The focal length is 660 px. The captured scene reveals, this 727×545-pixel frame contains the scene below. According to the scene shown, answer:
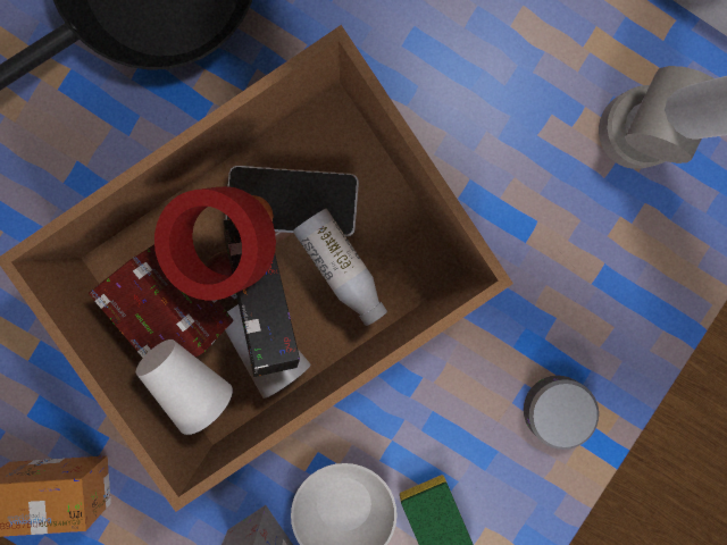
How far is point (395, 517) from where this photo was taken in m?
0.788

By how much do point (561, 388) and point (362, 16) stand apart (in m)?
0.508

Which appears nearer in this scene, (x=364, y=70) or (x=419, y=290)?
(x=364, y=70)

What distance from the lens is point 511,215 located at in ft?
2.666

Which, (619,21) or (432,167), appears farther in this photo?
(619,21)

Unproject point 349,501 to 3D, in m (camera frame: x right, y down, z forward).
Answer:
(-0.018, 0.285, 0.820)

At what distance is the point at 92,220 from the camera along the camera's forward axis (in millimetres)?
676

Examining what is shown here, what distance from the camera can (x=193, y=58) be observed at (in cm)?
75.2

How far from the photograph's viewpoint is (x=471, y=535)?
0.830 m

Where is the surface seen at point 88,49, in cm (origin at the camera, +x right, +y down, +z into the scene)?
(-33.0, -26.8, 79.0)

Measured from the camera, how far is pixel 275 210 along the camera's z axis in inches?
30.31

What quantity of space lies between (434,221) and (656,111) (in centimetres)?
26.8

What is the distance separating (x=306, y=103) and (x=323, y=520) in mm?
512

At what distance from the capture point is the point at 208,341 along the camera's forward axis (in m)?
0.694

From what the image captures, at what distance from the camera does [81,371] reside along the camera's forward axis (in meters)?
0.638

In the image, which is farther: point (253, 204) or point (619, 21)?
point (619, 21)

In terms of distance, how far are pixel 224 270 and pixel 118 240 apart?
15.2 cm
